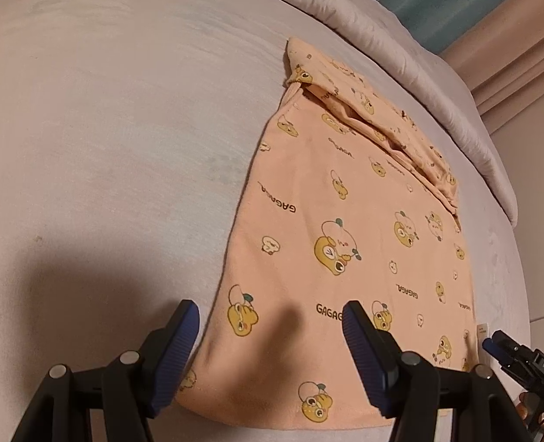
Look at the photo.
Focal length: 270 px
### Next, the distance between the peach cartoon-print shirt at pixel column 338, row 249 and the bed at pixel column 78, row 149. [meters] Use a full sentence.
The 3D distance between the peach cartoon-print shirt at pixel column 338, row 249 and the bed at pixel column 78, row 149 comes to 0.192 m.

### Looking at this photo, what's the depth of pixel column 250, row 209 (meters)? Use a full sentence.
The camera's distance to pixel column 250, row 209 comes out to 0.170 m.

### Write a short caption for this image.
Black gripper fingers hover over a partly folded peach cloth with a cartoon print.

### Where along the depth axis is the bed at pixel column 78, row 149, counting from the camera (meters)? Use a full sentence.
The bed at pixel column 78, row 149 has a depth from the camera of 0.129 m.

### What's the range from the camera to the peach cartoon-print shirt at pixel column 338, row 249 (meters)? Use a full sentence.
The distance between the lens and the peach cartoon-print shirt at pixel column 338, row 249 is 0.194 m.

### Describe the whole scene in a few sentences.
A peach piece of fabric printed with small cartoon animals and lettering lies on a pale, smooth fabric surface that looks like a bed. Its far end is folded over, while the rest is spread fairly flat. Black gripper fingers reach in from the bottom, and part of another dark mechanical device shows at the right edge.

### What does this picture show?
It shows a peach cloth with a cartoon animal print, partly folded on a pale fabric surface, with black gripper fingers in front of it.

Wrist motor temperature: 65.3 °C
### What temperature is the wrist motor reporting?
The wrist motor is reporting 65.3 °C.

